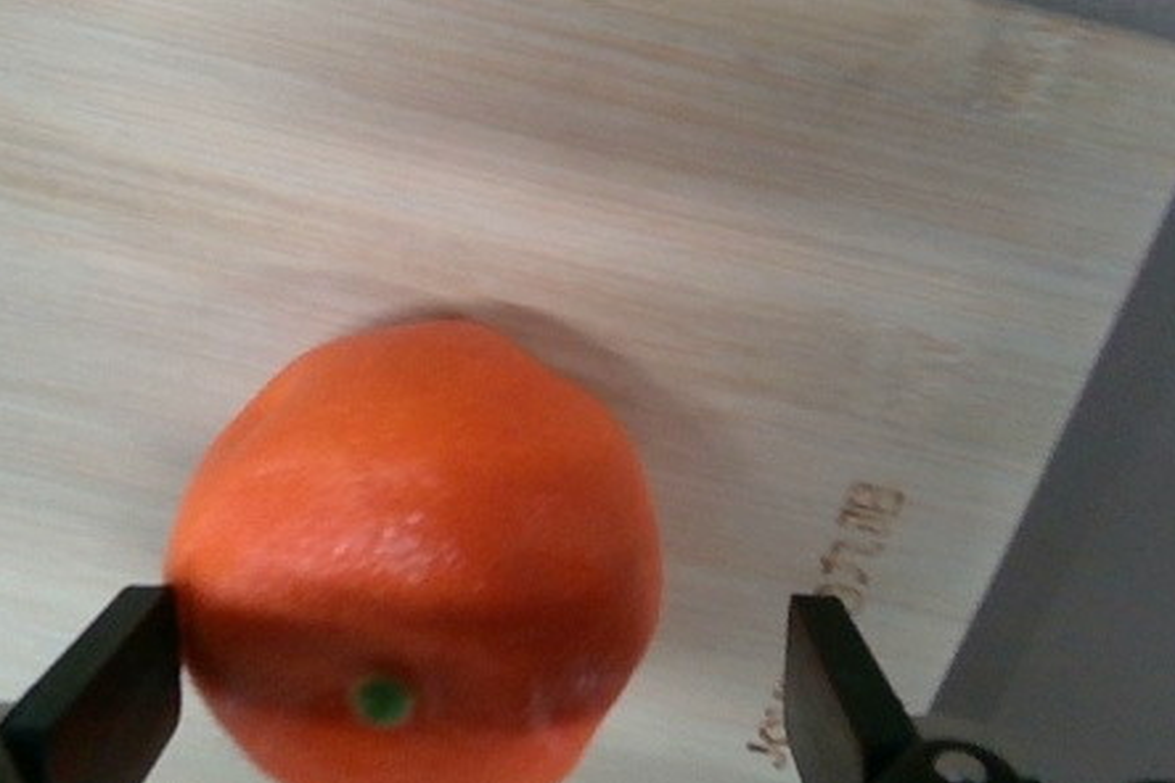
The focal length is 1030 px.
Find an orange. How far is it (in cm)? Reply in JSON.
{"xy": [416, 562], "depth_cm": 13.5}
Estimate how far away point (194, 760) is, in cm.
22.0
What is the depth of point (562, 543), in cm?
14.0
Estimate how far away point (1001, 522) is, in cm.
18.7
